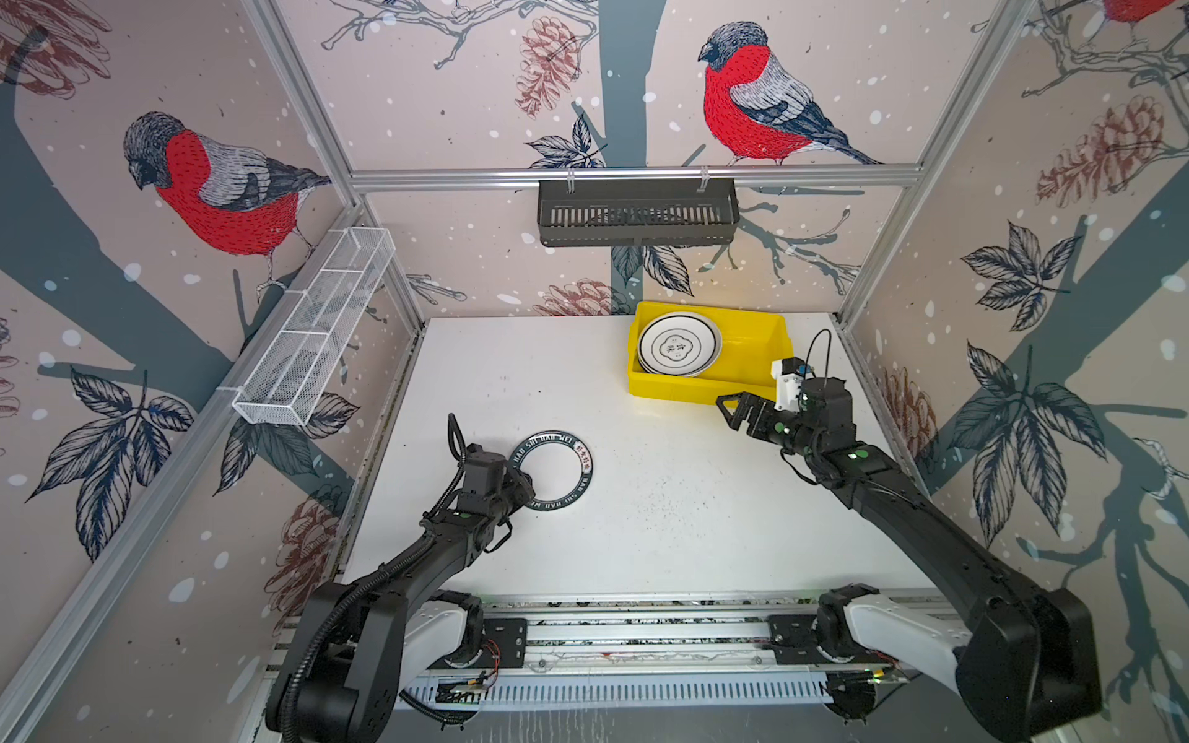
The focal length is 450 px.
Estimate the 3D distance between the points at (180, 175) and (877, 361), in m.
1.406
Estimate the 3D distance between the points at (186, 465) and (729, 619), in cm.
83.3
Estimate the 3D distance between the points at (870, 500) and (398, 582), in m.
0.553
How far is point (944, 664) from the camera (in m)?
0.476
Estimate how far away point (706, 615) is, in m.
0.778
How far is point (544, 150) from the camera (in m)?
0.955
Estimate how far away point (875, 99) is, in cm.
86.8
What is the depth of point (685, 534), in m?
0.867
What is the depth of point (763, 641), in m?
0.754
